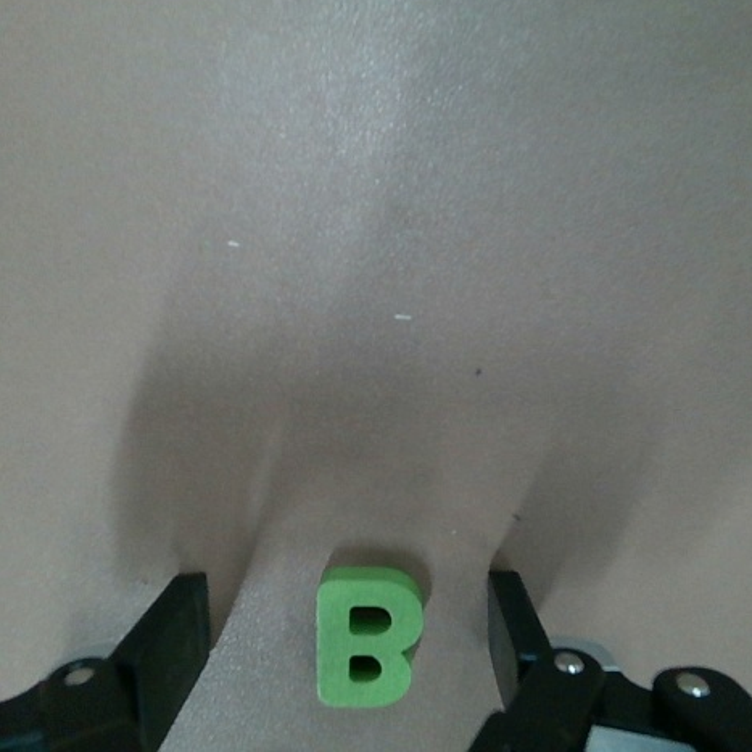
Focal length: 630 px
The span of the green letter along its longest direction is 34 millimeters.
A grasp on the green letter requires a jaw opening of about 24 millimeters.
